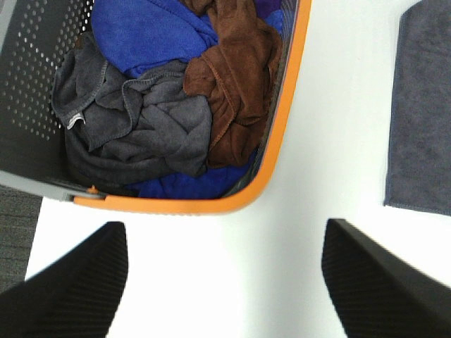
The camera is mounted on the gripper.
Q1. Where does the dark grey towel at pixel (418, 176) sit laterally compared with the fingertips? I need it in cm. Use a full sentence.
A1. Compared with the fingertips, the dark grey towel at pixel (418, 176) sits off to the side by 24.5 centimeters to the right.

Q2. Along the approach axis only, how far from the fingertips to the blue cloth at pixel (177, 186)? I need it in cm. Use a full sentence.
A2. Moving straight along its axis, the tool tip reaches the level of the blue cloth at pixel (177, 186) after 25.3 centimeters.

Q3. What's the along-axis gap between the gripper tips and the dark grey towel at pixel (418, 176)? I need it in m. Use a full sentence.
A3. Depth-wise, along the approach, the dark grey towel at pixel (418, 176) lies in front of the fingers by 0.291 meters.

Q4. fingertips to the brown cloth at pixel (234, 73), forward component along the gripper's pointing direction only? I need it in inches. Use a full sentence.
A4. Measured along the approach axis, the fingertips are short of the brown cloth at pixel (234, 73) by 11.3 inches.

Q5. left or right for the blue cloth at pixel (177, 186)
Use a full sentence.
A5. With respect to the fingers, the blue cloth at pixel (177, 186) is located on the left.

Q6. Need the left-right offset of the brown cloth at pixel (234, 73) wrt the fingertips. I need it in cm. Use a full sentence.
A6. Compared with the fingertips, the brown cloth at pixel (234, 73) sits off to the side by 1.5 centimeters to the right.

